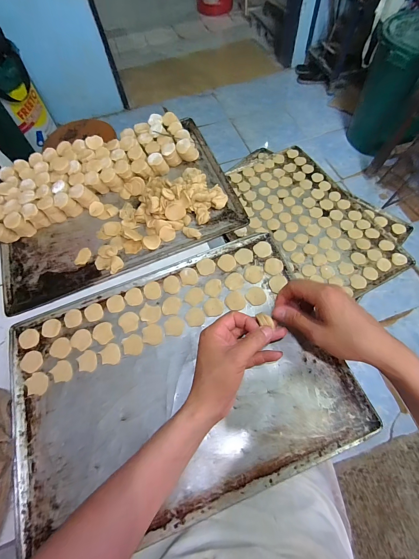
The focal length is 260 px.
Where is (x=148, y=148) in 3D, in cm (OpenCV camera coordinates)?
(-12.7, -27.6, 56.1)

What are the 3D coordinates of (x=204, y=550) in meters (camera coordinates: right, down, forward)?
(-0.007, 0.379, 0.372)

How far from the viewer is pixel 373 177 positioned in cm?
149.3

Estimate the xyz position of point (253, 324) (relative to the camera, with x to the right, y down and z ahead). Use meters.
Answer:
(0.060, 0.059, 0.348)

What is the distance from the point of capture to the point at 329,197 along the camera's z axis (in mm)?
668

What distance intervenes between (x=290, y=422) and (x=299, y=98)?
2213 mm

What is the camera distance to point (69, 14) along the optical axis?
1.49 meters

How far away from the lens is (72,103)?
1.80m

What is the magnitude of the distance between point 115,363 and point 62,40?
6.679 feet

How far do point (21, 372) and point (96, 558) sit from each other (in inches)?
10.50

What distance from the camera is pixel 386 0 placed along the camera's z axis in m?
1.32

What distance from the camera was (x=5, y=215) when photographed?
497 millimetres

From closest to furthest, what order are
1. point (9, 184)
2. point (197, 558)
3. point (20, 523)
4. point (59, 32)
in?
point (20, 523) → point (197, 558) → point (9, 184) → point (59, 32)

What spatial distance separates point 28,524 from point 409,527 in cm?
118.2

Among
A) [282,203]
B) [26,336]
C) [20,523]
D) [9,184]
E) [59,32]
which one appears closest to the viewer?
[20,523]

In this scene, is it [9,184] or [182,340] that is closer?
[182,340]

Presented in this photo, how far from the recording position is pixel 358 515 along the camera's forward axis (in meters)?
0.90

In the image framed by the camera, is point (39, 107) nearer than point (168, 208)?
No

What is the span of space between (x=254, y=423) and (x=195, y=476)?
96 millimetres

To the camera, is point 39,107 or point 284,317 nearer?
point 284,317

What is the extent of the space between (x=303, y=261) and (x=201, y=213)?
0.862 feet

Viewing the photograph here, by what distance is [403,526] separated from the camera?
878mm

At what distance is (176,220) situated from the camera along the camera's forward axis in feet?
1.63
